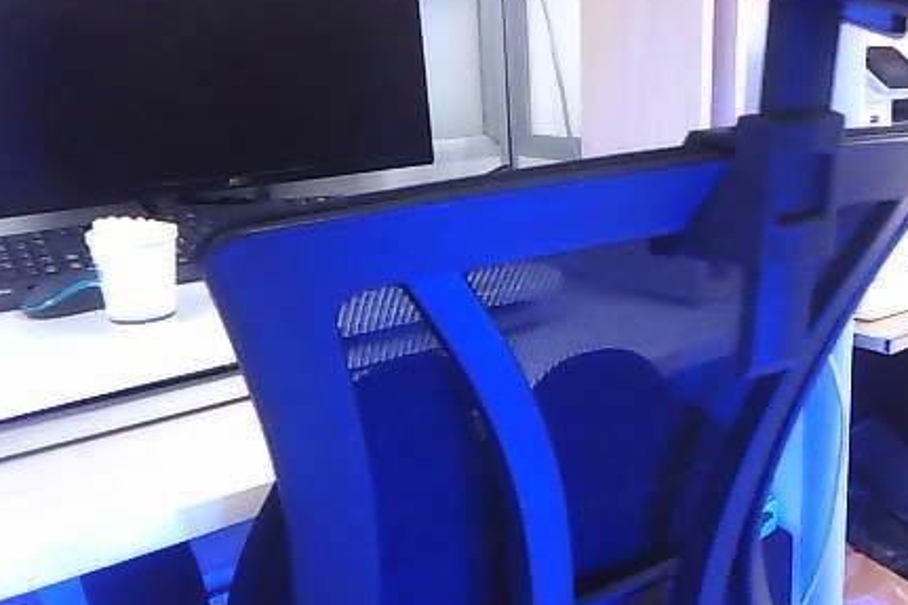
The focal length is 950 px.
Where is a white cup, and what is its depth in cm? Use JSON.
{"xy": [133, 251], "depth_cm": 84.8}
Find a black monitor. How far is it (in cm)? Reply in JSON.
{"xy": [146, 47], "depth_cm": 102.5}
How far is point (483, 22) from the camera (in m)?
1.351
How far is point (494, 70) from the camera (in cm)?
135.7
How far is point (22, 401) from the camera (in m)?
0.722
